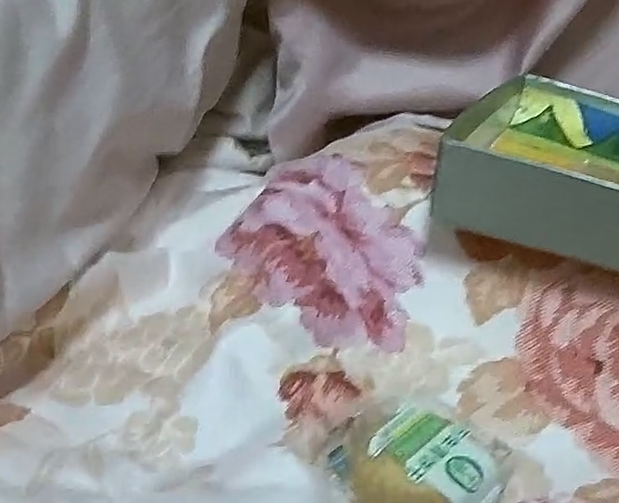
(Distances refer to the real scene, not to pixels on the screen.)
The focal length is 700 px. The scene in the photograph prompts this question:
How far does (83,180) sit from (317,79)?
17.8cm

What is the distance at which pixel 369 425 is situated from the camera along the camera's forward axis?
10.70 inches

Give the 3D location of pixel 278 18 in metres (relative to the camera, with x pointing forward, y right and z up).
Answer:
(0.419, -0.021, 0.145)

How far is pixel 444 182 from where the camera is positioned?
284mm

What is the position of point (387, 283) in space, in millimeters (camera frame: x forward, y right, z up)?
(329, 36, -15)

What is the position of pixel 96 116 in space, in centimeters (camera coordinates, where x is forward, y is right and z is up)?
(30.1, -9.4, 6.2)

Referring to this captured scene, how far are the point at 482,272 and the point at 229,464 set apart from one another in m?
0.14

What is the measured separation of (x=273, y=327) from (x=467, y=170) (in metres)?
0.11

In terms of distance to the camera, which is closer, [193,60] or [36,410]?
[36,410]

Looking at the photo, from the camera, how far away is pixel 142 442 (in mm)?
264

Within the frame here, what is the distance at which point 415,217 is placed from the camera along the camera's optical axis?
1.080 ft

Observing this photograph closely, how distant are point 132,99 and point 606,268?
230 mm

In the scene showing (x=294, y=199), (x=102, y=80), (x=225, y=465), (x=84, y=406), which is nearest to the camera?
(x=225, y=465)

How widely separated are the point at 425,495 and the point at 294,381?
0.08 m

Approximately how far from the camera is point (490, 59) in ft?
1.63

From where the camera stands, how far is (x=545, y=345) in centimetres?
30.1

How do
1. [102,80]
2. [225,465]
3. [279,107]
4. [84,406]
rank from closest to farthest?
[225,465], [84,406], [102,80], [279,107]

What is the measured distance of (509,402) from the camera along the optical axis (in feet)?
0.95

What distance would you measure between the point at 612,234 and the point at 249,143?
264 millimetres

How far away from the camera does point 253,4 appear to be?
0.42 meters

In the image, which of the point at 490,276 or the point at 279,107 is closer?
the point at 490,276

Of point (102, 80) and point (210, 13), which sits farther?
point (210, 13)

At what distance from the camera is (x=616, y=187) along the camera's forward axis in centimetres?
25.1
